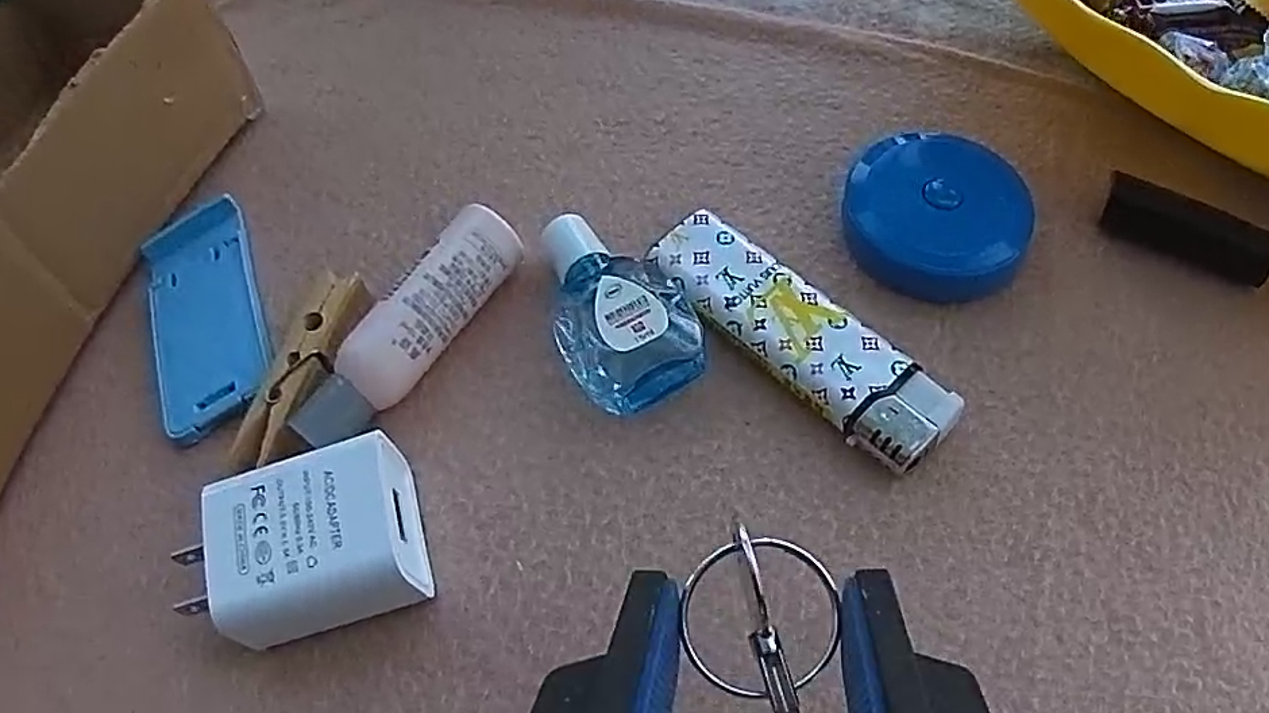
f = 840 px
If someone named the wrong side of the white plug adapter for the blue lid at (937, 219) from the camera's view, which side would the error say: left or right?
Left
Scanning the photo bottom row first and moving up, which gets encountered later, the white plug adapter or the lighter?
The lighter
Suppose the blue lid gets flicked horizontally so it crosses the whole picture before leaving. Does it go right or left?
Left
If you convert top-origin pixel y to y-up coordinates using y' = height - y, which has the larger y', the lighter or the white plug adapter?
The lighter
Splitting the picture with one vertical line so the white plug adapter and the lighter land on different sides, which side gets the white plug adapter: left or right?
Left
